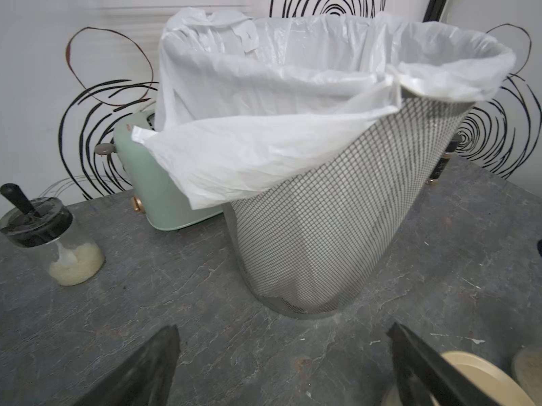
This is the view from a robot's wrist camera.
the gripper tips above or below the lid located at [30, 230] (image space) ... Below.
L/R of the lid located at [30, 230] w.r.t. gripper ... Left.
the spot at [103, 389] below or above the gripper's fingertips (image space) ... Below.
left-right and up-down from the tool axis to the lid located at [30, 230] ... Left 29.4 cm and down 5.5 cm.
